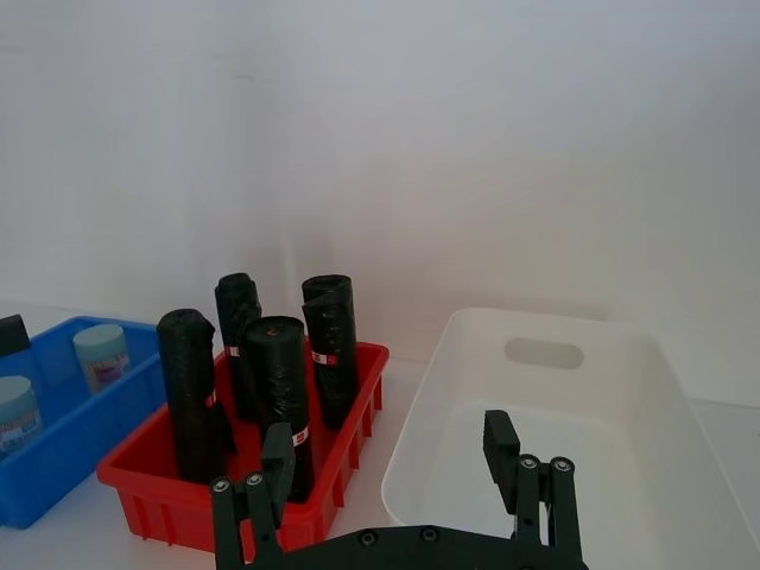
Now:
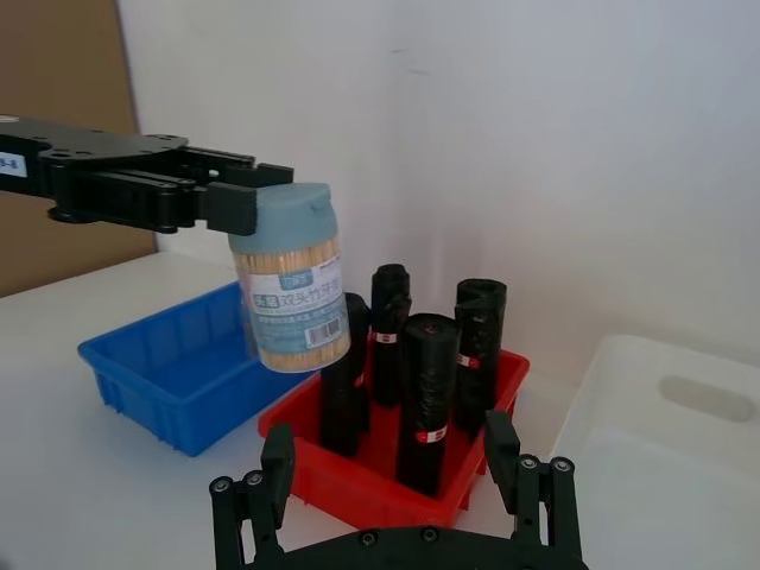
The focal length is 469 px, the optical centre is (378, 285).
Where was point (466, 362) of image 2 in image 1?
[323, 360]
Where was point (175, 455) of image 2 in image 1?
[2, 532]
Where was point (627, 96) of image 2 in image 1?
[435, 88]
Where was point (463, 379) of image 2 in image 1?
[324, 377]
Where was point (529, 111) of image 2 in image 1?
[351, 107]
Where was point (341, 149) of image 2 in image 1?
[171, 161]
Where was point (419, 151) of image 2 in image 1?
[253, 156]
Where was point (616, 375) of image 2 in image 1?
[466, 347]
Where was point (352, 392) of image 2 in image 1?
[205, 413]
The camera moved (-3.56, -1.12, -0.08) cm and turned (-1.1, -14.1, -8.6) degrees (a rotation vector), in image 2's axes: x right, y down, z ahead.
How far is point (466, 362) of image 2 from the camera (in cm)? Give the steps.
Same point in image 1: (323, 360)
Lens distortion: small
Corrected for the turn = (323, 360) rotated by (1.1, 14.1, 8.6) degrees = (429, 350)
Shift in x = 429 − 466 = -37 px
Pixels from centre = 429 − 378 = 51 px
Depth = (focal length × move right − pixels from centre × move ahead) ÷ shift = (469 × (-3.56) − 51 × (-0.08)) ÷ (-37) = (-1669.64 − (-4.08)) ÷ (-37) = -1665.56 ÷ (-37) = 45.0 cm
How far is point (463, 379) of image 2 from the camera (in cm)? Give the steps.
Same point in image 1: (324, 377)
Lens distortion: small
Corrected for the turn = (324, 377) rotated by (1.1, 14.1, 8.6) degrees = (427, 367)
Shift in x = 427 − 463 = -36 px
Pixels from centre = 427 − 378 = 49 px
Depth = (focal length × move right − pixels from centre × move ahead) ÷ shift = (469 × (-3.56) − 49 × (-0.08)) ÷ (-36) = (-1669.64 − (-3.92)) ÷ (-36) = -1665.72 ÷ (-36) = 46.3 cm
